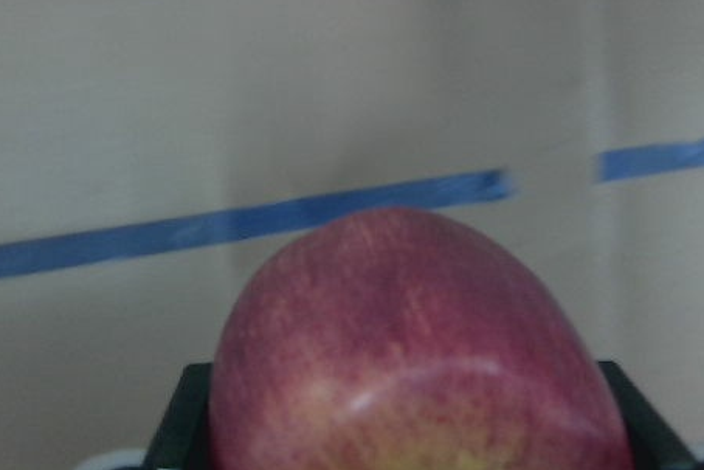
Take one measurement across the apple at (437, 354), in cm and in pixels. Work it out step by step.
Real span ≈ 6.3 cm
Edges: (216, 354), (588, 354)
Apparent span = 588 - 216 = 372 px
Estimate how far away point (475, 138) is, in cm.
23.0
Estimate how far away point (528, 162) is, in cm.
23.3
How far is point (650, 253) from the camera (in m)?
0.24
